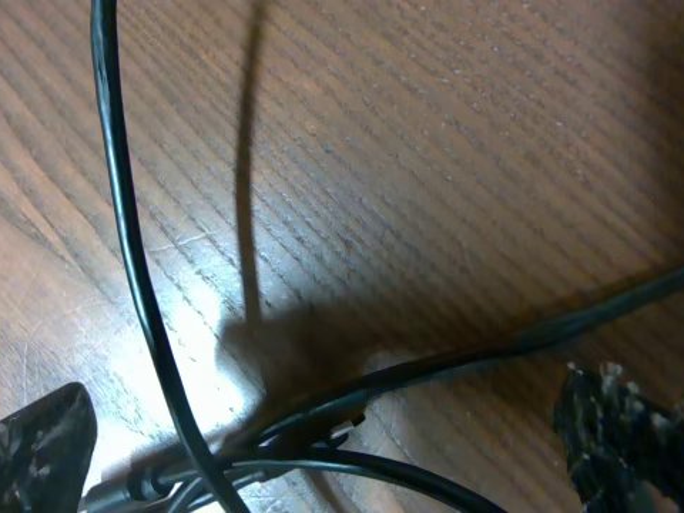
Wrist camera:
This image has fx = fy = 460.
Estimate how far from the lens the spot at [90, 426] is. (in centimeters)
9.2 cm
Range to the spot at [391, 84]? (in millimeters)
115 mm
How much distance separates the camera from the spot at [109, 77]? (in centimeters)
12.5 cm
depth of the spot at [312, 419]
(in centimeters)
12.0 cm
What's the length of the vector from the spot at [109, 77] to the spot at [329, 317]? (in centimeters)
9.1 cm
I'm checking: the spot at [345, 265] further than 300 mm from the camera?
no
